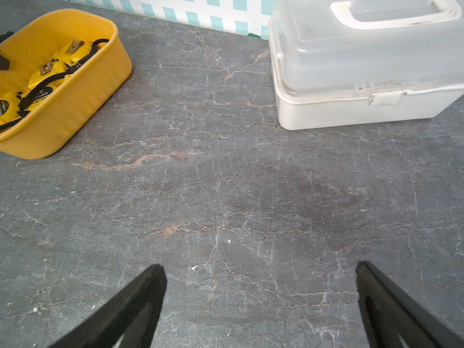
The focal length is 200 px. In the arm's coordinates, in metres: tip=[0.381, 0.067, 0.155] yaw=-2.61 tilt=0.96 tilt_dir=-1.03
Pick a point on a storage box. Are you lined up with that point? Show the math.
Storage box: pixel (41, 133)
Going straight down, the gripper lands at: (261, 280)
Error right in the picture ≈ -0.304 m
Error up in the picture ≈ 0.164 m
Picture right, in the arm's axes = (cos(yaw), sin(yaw)) = (cos(-2.61), sin(-2.61)) = (-0.862, -0.507)
Picture up, in the arm's axes = (-sin(yaw), cos(yaw)) = (0.507, -0.862)
Move = error right × picture right + error up × picture up = -0.304 × (-0.862, -0.507) + 0.164 × (0.507, -0.862) = (0.345, 0.013) m
Target = tip + move = (0.381, 0.067) + (0.345, 0.013) = (0.726, 0.080) m
Distance to move = √(0.345² + 0.013²) = 0.345 m
Lined up (within 0.02 m)? 0.345 ≥ 0.02, so no
